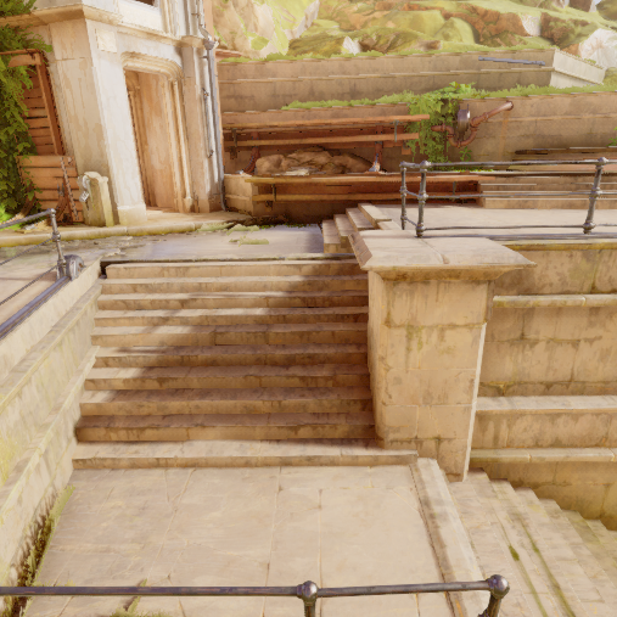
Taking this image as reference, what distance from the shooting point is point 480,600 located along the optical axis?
3.31 meters

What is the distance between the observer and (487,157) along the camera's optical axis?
10.9 metres

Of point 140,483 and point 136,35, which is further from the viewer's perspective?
point 136,35

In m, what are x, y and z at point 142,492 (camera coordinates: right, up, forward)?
(-1.85, -2.04, 4.52)

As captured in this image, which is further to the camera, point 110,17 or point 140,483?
point 110,17

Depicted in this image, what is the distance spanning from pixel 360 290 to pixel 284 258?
147cm

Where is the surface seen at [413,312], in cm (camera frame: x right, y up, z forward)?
(112, -3, 414)

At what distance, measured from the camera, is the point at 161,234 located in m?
9.33

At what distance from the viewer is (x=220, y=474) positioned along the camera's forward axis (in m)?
4.73

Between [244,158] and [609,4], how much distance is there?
73.6 ft

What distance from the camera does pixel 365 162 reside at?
11717mm

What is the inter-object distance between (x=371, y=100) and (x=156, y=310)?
10.2 meters

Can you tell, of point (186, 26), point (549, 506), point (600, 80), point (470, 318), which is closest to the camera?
point (470, 318)

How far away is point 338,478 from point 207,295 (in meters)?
3.44

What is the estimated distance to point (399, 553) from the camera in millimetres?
3757

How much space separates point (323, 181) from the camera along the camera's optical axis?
896 centimetres

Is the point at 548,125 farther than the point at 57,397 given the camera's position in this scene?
Yes

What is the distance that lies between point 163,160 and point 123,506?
10.5 meters

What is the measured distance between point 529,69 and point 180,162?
10.9 metres

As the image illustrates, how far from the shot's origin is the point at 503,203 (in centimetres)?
819

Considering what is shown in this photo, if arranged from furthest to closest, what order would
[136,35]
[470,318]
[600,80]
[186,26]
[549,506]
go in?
1. [600,80]
2. [186,26]
3. [136,35]
4. [549,506]
5. [470,318]

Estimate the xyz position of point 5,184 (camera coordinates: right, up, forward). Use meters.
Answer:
(-7.50, 3.10, 9.60)

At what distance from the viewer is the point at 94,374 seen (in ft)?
18.1
